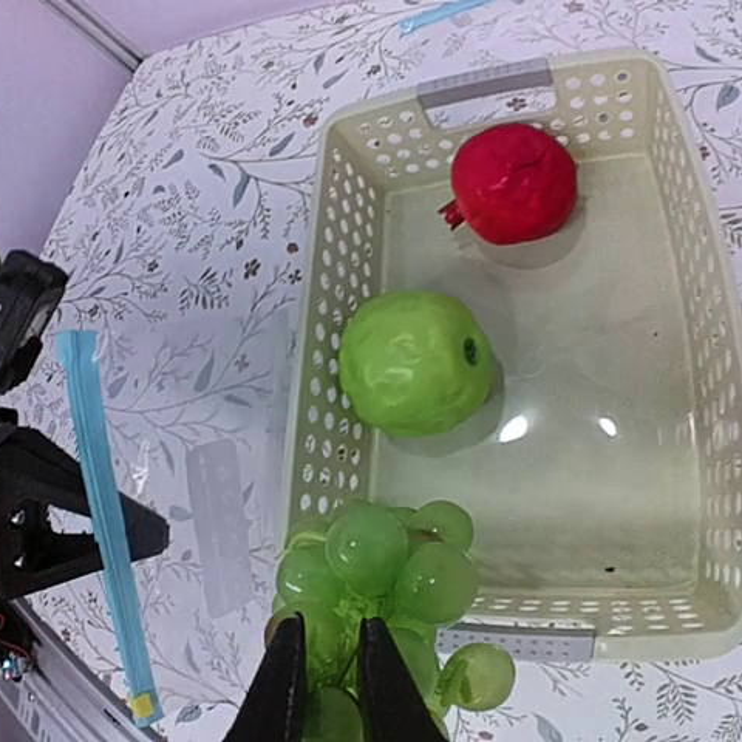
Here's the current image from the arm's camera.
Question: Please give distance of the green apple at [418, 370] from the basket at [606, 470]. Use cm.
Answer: Roughly 11.9 centimetres.

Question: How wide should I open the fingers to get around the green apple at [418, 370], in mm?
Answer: Around 79 millimetres, I'd say.

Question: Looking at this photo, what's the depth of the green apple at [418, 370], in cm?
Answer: The depth is 24.3 centimetres.

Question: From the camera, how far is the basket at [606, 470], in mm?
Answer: 250 millimetres, roughly.

